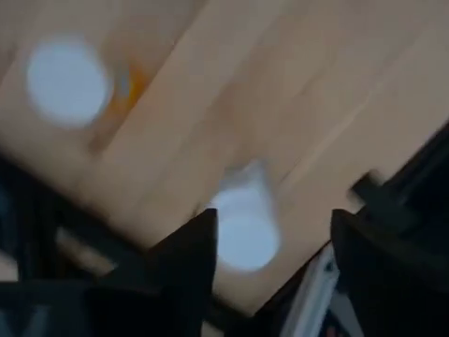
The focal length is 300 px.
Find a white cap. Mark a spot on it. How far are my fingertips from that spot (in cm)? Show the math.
Where the fingertips would meet: pixel (279, 224), depth ≈ 11.0 cm
White cap: pixel (68, 82), depth ≈ 18.4 cm
Ahead = object depth - fingertip depth = 18.4 - 11.0 = 7.4 cm
Right of the fingertips ≈ -12.2 cm
Down from the fingertips ≈ -7.3 cm
Total distance = √(ahead² + right² + down²) = √(7.4² + (-12.2)² + (-7.3)²) = 16.0 cm
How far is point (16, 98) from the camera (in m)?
0.250
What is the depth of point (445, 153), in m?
0.254
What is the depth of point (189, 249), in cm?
7.2
